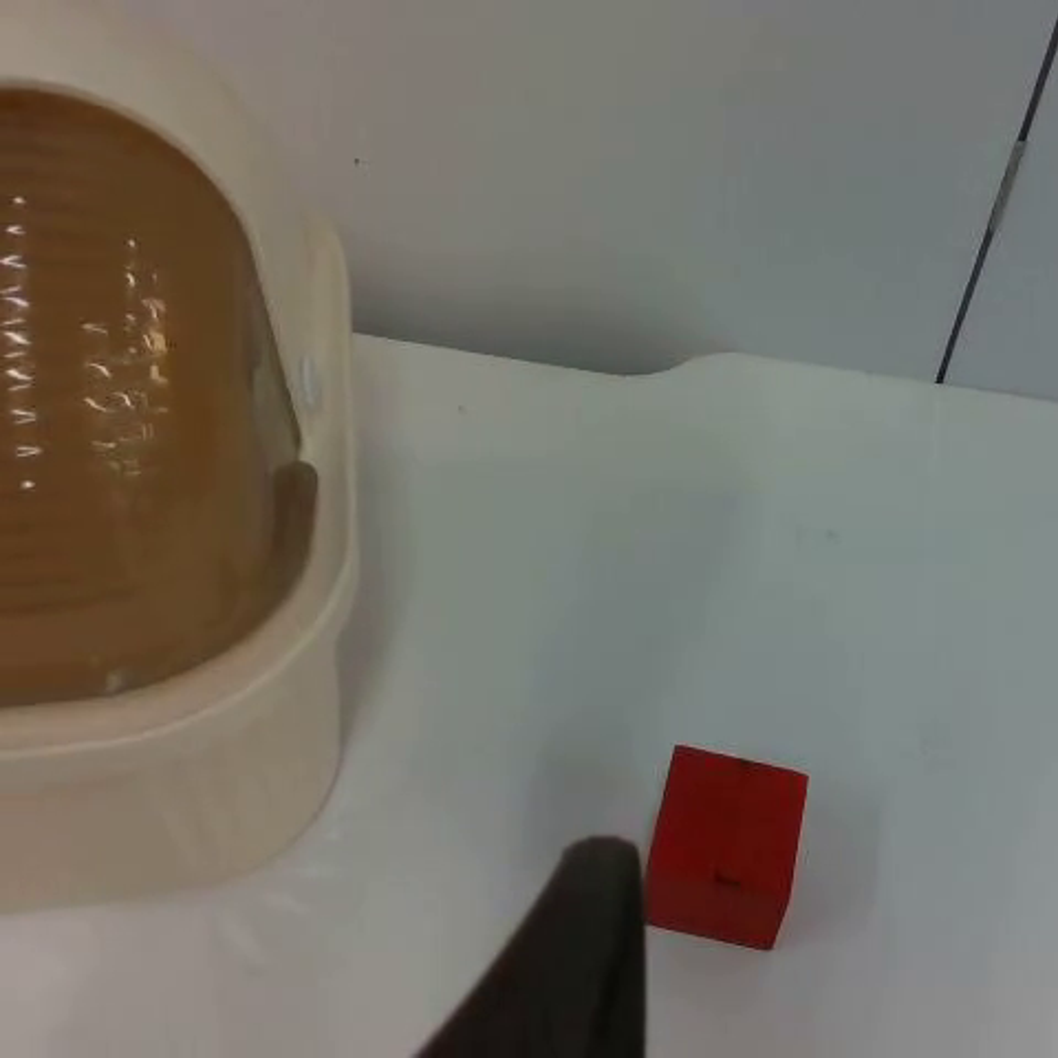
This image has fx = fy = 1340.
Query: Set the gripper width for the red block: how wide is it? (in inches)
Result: 2.0in
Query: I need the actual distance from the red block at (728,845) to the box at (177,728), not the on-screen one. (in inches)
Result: 7.3in
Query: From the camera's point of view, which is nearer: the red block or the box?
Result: the box
